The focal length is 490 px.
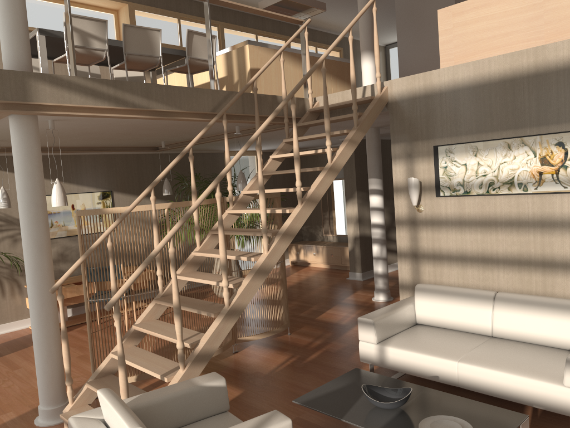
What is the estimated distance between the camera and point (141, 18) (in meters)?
8.02

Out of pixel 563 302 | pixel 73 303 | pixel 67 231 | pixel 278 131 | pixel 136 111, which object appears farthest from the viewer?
pixel 67 231

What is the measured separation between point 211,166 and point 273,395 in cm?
563

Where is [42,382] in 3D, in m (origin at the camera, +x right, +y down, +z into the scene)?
(-1.90, 1.32, 3.86)

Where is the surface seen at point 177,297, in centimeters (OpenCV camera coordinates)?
(-72, 56, 330)

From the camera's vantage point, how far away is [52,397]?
12.7 feet

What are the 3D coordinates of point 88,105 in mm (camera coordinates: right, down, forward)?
(-1574, -871, 3950)

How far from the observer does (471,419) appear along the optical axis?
2.89m

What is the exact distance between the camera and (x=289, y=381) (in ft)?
14.3

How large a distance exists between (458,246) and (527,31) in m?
1.96

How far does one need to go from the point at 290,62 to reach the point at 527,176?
12.9 ft

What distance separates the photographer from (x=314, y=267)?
990 centimetres

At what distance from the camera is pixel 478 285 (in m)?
4.54

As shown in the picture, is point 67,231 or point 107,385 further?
point 67,231

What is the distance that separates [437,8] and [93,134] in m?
6.01

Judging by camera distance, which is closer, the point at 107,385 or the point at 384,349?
the point at 107,385

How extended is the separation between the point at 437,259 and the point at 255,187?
6.34 ft

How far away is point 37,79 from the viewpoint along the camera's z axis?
3680 millimetres

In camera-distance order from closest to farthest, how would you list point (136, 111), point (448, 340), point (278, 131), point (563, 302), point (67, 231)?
1. point (563, 302)
2. point (448, 340)
3. point (136, 111)
4. point (278, 131)
5. point (67, 231)

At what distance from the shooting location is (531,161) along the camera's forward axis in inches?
161

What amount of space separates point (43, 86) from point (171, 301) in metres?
1.93

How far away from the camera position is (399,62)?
8.98m

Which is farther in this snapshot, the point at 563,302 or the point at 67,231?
the point at 67,231
